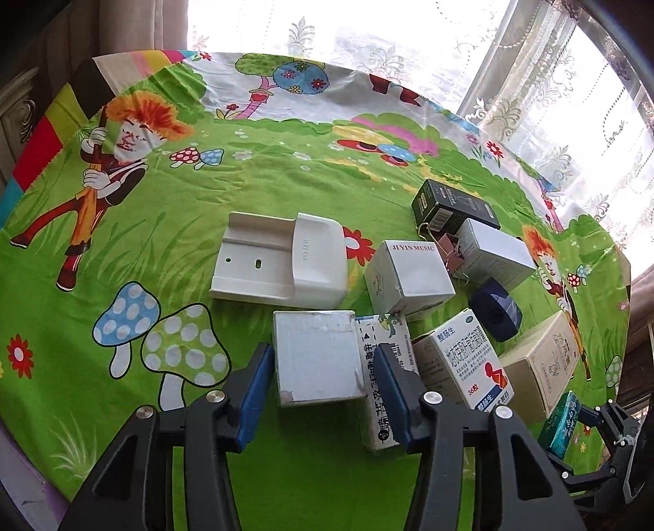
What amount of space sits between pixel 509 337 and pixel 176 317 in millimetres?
246

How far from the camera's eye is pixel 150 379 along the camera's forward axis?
4.38 inches

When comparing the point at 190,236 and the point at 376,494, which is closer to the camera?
the point at 376,494

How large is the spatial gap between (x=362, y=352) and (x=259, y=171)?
0.616 ft

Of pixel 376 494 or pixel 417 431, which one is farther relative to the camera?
pixel 376 494

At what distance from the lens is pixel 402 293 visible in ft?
0.427

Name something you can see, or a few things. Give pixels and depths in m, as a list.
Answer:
- white box [317,358]: 0.109 m
- cartoon tablecloth [286,172]: 0.224 m
- long carton [370,407]: 0.112 m

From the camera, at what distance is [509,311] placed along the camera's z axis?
0.160 m

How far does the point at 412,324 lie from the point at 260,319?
10.2 centimetres

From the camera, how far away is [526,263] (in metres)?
0.172

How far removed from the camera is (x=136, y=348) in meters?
0.118

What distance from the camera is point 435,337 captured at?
12.1 centimetres

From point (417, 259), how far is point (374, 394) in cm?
8.1

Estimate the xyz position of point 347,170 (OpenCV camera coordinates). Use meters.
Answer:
(0.026, -0.117, 0.244)

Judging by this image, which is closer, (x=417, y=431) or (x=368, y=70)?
(x=417, y=431)

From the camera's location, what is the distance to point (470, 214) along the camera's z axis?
0.629 ft

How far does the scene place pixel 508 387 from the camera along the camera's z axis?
0.112m

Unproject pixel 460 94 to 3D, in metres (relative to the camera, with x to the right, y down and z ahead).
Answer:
(0.301, -0.410, 0.372)
